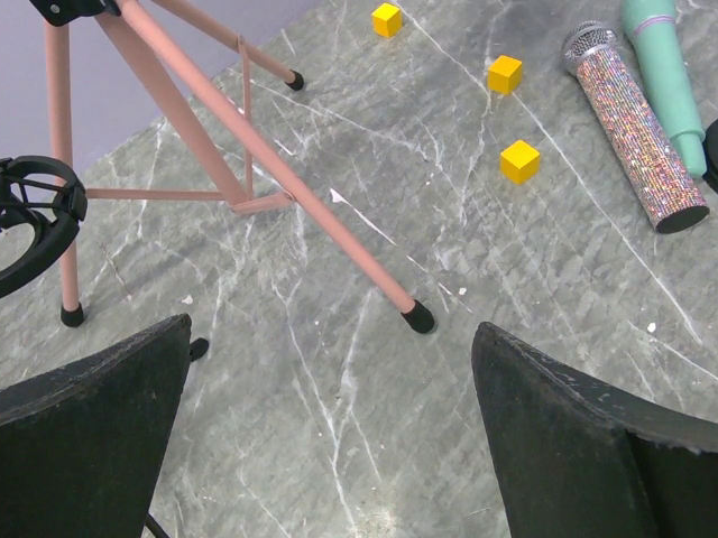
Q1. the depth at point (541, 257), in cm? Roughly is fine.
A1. 41cm

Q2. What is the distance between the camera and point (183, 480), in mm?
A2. 381mm

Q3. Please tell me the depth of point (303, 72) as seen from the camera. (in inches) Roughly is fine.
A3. 24in

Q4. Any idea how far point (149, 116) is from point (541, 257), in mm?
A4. 505mm

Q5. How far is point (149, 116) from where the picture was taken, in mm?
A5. 615mm

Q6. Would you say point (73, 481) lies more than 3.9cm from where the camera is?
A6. yep

